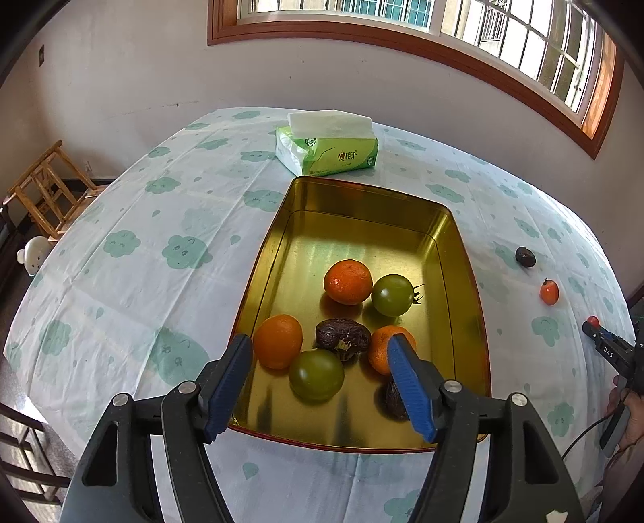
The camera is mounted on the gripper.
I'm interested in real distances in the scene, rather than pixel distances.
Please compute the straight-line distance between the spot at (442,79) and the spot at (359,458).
Roughly 35.6 inches in a straight line.
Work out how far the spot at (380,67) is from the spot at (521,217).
They're about 23.6 inches apart.
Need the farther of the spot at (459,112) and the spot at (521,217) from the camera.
That's the spot at (459,112).
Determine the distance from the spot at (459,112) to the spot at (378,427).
I'd say 34.5 inches.
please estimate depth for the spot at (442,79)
Around 20.7 inches.
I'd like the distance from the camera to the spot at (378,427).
6.1 inches or so.
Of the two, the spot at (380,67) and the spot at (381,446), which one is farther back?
Farther: the spot at (380,67)
